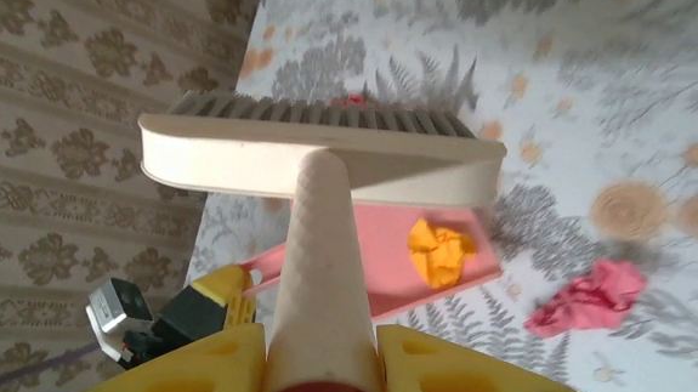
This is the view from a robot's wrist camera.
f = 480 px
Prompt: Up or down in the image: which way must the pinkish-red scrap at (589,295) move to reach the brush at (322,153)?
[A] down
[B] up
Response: B

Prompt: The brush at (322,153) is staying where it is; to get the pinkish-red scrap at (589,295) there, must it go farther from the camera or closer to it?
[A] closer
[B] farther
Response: A

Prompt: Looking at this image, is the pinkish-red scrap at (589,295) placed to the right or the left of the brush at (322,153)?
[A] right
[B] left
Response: A

